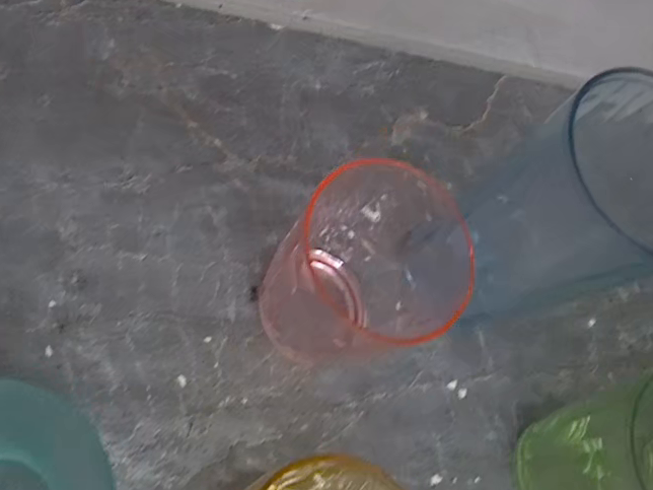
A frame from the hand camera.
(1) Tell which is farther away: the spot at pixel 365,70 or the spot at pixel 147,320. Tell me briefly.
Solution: The spot at pixel 365,70 sits farther back.
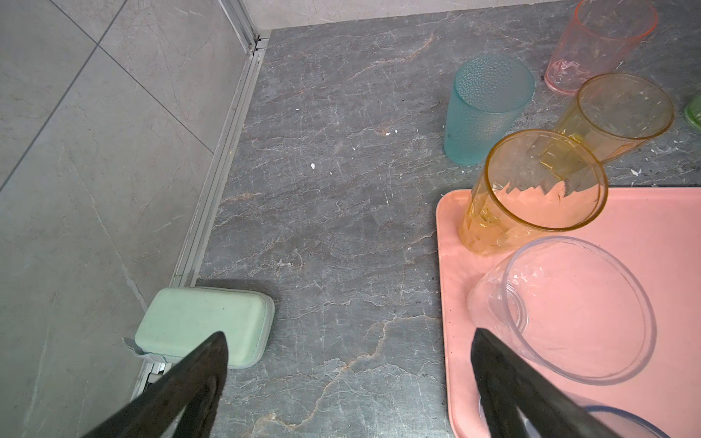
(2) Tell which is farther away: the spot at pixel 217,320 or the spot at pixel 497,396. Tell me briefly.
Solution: The spot at pixel 217,320 sits farther back.
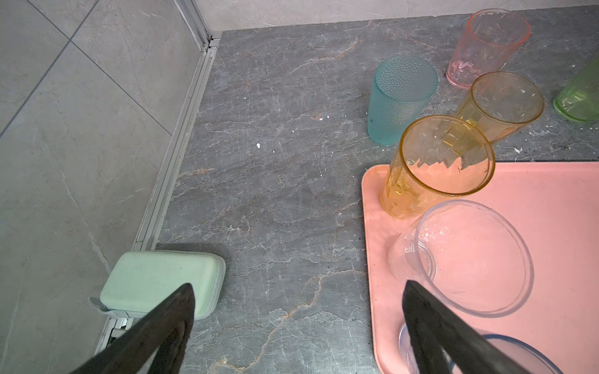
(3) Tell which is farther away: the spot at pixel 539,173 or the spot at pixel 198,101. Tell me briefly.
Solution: The spot at pixel 198,101 sits farther back.
